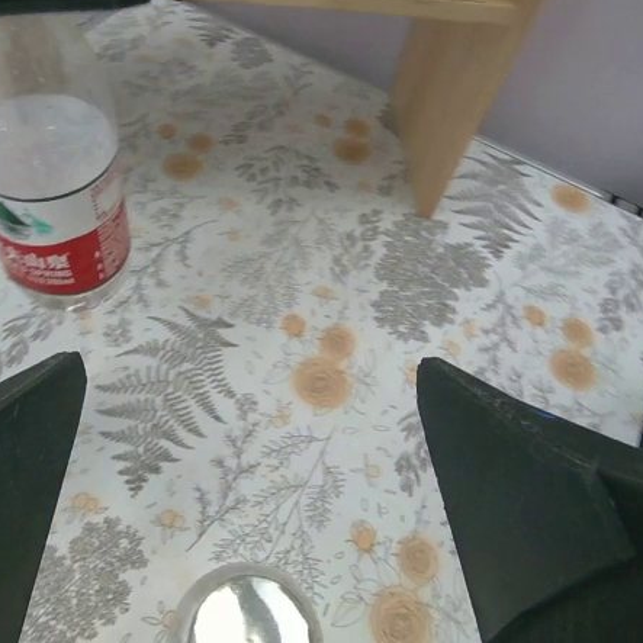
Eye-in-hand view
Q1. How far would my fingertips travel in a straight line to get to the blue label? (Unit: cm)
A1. I can't see the blue label here.

